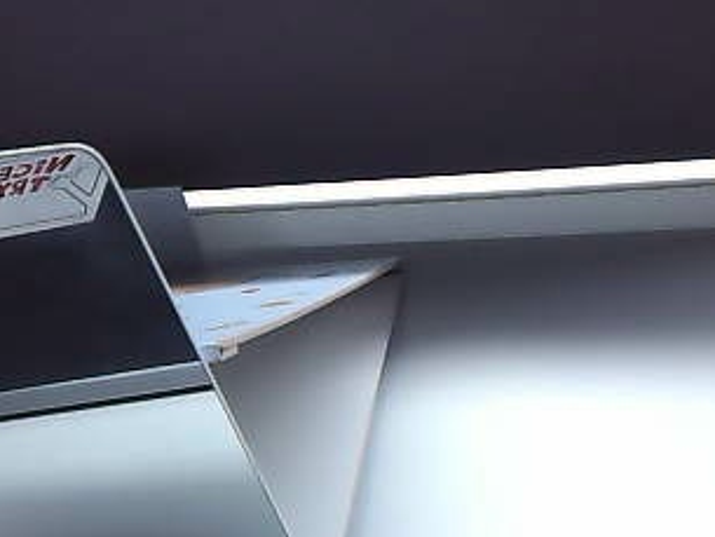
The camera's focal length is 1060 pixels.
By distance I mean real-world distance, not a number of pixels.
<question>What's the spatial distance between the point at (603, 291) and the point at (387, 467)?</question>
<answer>136 millimetres</answer>
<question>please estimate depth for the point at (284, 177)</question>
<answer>555 millimetres</answer>
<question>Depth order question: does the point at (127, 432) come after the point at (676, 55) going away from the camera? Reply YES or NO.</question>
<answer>NO</answer>
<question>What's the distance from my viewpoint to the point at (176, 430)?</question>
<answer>304 millimetres</answer>
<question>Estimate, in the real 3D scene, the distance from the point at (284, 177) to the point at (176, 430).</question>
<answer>268 millimetres</answer>
